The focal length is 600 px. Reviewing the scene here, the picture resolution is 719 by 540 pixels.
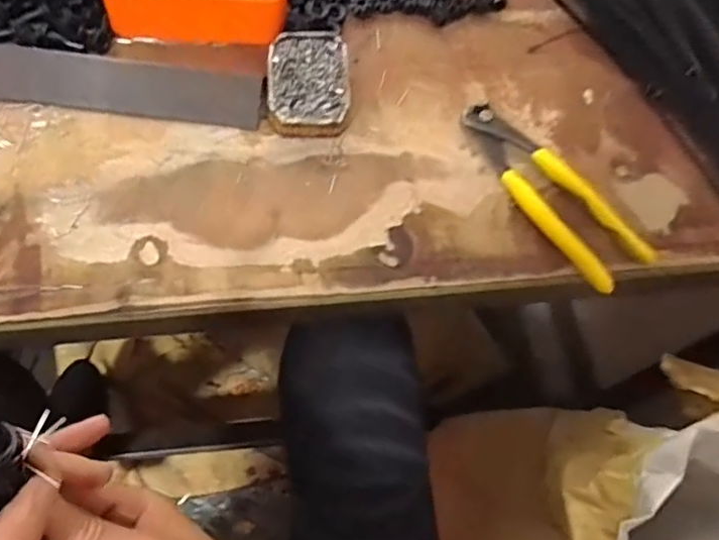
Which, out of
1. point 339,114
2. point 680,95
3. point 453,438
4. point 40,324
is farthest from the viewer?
point 453,438

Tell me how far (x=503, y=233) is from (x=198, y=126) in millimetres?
240

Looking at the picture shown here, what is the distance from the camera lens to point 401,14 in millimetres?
524

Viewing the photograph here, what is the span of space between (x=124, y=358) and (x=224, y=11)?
759mm

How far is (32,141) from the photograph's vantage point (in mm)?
424

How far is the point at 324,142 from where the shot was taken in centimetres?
46.0

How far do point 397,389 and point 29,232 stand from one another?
280 millimetres

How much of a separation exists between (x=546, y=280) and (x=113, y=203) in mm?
309

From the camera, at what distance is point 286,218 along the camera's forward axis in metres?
0.431

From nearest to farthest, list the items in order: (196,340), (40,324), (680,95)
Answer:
1. (40,324)
2. (680,95)
3. (196,340)

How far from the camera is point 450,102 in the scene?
495 mm

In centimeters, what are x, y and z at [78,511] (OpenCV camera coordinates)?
(-12.7, 10.8, 25.1)

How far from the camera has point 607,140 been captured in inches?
19.46

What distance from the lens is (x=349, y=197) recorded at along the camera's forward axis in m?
0.445

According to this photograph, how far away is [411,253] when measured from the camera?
429 mm

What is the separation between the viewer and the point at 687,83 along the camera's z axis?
0.499 m

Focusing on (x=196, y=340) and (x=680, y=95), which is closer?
(x=680, y=95)

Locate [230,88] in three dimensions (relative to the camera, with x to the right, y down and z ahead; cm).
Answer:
(-10.8, -15.0, 49.5)

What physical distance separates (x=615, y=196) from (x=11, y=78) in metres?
0.460

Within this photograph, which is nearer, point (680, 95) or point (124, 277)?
point (124, 277)

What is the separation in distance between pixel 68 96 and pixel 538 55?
0.379 m

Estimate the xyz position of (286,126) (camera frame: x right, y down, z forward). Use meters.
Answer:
(-0.055, -0.105, 0.446)

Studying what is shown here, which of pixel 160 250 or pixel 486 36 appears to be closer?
pixel 160 250
